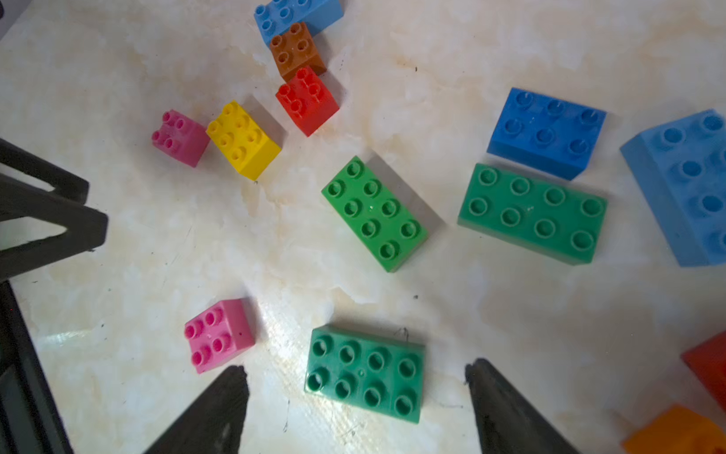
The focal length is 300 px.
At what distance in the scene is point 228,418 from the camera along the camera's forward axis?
8.5 cm

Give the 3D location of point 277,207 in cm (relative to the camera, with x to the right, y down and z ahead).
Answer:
(-6.4, -1.4, 22.2)

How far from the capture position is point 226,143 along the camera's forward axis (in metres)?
0.22

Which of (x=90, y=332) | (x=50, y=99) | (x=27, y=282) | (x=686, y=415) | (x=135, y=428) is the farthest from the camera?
(x=50, y=99)

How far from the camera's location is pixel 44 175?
171mm

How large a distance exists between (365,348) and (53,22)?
534 millimetres

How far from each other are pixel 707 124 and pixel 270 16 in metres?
0.28

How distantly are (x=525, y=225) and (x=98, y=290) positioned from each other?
0.33 m

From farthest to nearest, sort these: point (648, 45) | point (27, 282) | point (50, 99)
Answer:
point (50, 99)
point (27, 282)
point (648, 45)

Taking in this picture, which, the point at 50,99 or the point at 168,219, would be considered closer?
the point at 168,219

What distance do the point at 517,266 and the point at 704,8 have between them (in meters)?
0.18

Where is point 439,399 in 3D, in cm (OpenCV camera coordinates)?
(4.2, 8.9, 17.1)

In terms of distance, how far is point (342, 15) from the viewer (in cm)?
23.8

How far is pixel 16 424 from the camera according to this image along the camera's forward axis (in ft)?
0.81

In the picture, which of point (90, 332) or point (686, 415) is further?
point (90, 332)

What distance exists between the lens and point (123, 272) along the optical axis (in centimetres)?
24.8

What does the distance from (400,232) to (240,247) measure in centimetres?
12.5

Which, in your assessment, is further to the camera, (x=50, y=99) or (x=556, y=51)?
(x=50, y=99)

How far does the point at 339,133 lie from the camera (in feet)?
0.72

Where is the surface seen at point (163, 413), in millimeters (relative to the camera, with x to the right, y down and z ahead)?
(-140, 122, 213)

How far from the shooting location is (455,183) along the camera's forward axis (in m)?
0.19

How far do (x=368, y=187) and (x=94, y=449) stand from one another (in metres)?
0.27

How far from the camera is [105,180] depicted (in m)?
0.28
